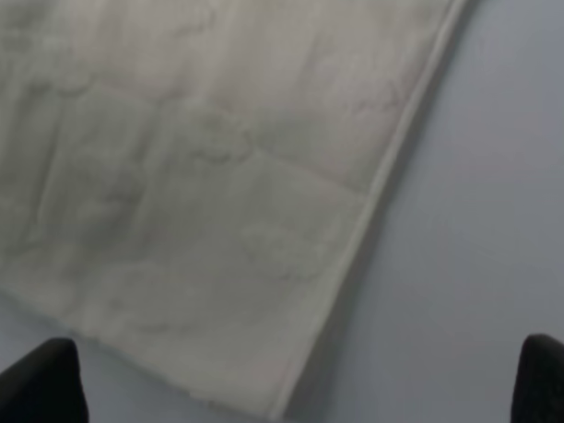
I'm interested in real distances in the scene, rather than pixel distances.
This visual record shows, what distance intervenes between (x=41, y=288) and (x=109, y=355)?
4.9 cm

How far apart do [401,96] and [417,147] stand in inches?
0.97

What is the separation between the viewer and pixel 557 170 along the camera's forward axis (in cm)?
24.9

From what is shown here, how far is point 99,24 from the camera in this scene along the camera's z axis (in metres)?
0.276

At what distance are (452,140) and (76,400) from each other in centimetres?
19.7

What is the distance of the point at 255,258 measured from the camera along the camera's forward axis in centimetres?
27.1

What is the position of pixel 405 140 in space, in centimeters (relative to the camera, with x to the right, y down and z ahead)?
(5.7, -3.3, 25.7)

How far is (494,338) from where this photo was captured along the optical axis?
0.843 feet

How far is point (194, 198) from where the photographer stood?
27.4 cm

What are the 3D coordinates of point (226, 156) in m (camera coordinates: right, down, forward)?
(-0.027, -0.027, 0.270)

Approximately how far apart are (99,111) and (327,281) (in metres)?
0.141

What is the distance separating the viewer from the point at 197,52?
270 mm

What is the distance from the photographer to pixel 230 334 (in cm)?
27.3

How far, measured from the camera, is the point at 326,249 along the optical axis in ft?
0.871

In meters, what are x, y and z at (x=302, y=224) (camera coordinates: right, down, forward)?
(0.010, 0.006, 0.266)

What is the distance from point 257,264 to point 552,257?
0.440 ft

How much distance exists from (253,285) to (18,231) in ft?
0.412

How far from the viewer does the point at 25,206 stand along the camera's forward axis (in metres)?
0.287
